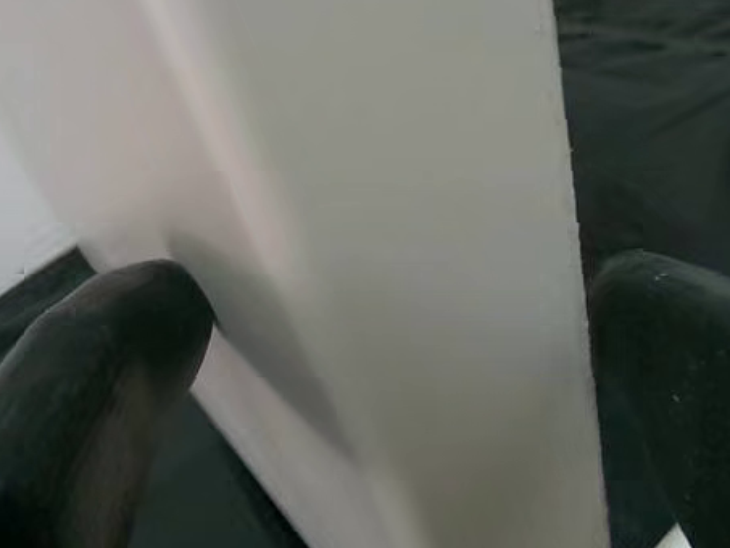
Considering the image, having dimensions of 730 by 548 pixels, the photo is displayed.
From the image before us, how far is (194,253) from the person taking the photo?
0.09m

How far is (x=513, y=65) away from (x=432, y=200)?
16 mm

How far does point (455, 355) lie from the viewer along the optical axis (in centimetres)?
7.7

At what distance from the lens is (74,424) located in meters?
0.06

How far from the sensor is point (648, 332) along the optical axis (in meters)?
0.08

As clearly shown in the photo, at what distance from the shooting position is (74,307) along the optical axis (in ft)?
0.24

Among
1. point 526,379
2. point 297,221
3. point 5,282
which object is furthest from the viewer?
point 5,282

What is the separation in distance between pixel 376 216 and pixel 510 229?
0.055 ft

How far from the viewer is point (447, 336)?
7.6cm

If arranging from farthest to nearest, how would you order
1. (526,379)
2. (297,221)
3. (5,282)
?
1. (5,282)
2. (526,379)
3. (297,221)

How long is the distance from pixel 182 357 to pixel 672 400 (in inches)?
2.42

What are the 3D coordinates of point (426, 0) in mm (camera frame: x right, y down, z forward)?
(6, -26, 60)

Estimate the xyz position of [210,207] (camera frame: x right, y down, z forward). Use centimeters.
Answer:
(-1.7, -0.7, 7.1)

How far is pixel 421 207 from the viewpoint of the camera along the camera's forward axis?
68 millimetres

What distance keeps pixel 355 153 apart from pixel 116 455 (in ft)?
0.13

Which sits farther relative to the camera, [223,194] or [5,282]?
[5,282]

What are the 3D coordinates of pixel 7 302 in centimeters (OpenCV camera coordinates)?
(-30.6, 2.4, 55.2)

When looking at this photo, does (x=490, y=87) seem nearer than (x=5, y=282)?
Yes

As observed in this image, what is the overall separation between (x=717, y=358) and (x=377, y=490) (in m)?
0.04

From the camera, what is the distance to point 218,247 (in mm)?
77

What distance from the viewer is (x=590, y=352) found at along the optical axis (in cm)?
9.6

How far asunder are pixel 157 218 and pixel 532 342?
0.06m
